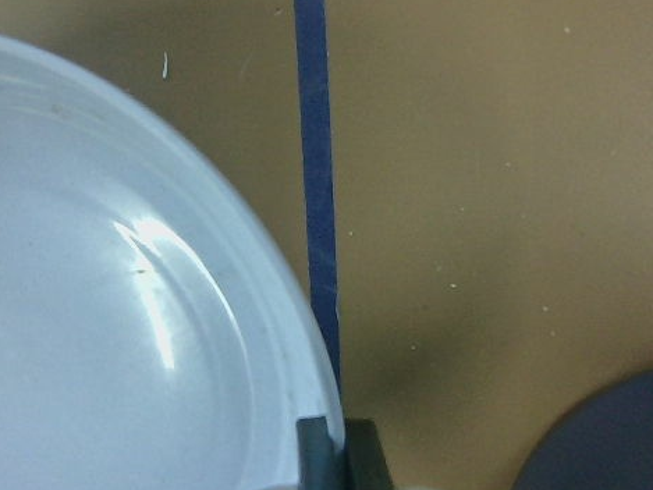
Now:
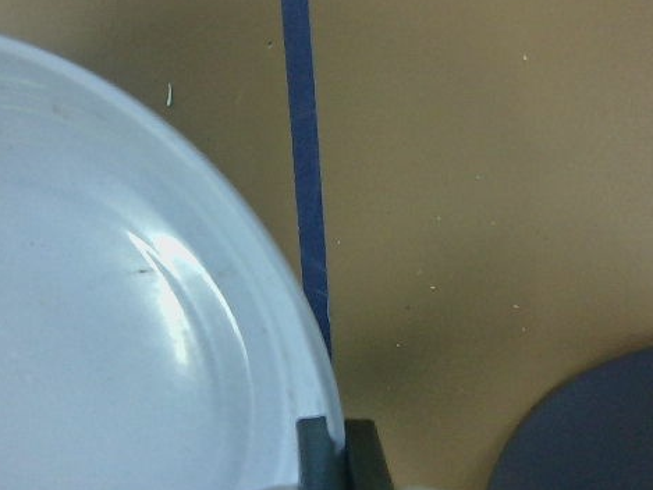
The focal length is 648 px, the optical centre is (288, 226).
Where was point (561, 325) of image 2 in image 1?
[595, 329]
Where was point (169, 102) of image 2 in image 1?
[165, 74]
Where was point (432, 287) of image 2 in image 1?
[452, 285]
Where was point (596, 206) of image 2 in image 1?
[640, 199]
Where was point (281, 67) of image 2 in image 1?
[291, 36]
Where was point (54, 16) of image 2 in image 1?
out of view
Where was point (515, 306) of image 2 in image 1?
[545, 308]
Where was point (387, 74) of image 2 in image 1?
[410, 46]
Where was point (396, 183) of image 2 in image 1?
[416, 169]
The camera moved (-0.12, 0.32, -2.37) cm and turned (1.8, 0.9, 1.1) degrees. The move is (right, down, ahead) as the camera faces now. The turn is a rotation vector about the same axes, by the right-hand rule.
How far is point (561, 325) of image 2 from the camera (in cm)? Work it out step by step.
Match in image 1: (595, 329)
Lens distortion: small
Corrected for the turn = (595, 329) rotated by (-1.8, -0.9, -1.1) degrees = (586, 343)
Shift in x = 586 − 561 = 25 px
Pixels from centre = 586 − 288 = 298 px
Depth = (focal length × move right − pixels from centre × move ahead) / shift = (648 × (-0.12) − 298 × (-2.37)) / 25 = (-77.76 − (-706.26)) / 25 = 628.5 / 25 = 25.1 cm
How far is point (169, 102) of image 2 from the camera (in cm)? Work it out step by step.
Match in image 1: (165, 74)
Lens distortion: small
Corrected for the turn = (165, 74) rotated by (-1.8, -0.9, -1.1) degrees = (153, 97)
Shift in x = 153 − 169 = -16 px
Pixels from centre = 153 − 288 = -135 px
Depth = (focal length × move right − pixels from centre × move ahead) / shift = (648 × (-0.12) − (-135) × (-2.37)) / (-16) = (-77.76 − 319.95) / (-16) = -397.71 / (-16) = 24.9 cm
